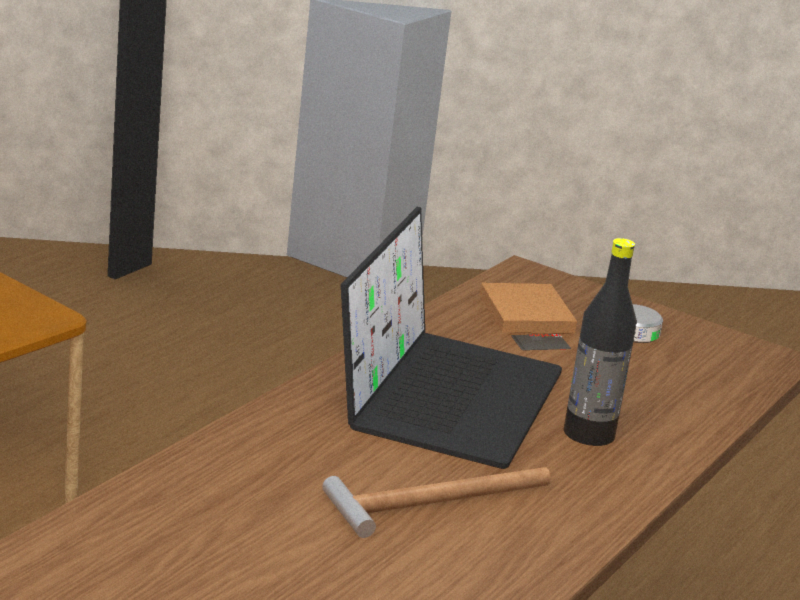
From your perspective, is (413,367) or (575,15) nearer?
(413,367)

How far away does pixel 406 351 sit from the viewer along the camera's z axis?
8.293 ft

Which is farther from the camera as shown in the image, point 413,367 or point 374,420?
point 413,367

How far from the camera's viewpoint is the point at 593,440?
2.355m

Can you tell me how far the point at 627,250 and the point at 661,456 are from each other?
313mm

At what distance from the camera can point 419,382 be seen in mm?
2451

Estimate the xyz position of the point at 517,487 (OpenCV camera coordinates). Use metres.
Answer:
(0.158, 0.252, 2.206)

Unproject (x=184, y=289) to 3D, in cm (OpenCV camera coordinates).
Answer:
(-62.3, -3.0, 475.2)

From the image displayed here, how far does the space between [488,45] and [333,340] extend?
101.2 cm

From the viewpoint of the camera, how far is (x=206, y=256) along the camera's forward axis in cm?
498.9

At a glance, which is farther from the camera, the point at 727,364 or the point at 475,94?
the point at 475,94

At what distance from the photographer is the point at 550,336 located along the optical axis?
2.682 metres

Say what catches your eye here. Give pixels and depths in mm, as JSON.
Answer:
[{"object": "bottle", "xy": [603, 355], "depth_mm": 2301}, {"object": "hammer", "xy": [424, 494], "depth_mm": 2142}]

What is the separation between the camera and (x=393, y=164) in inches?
188.20

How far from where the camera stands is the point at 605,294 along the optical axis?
2288 millimetres

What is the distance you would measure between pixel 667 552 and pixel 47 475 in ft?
4.669

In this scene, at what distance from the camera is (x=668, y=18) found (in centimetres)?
486.0

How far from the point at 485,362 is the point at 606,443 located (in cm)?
26.4
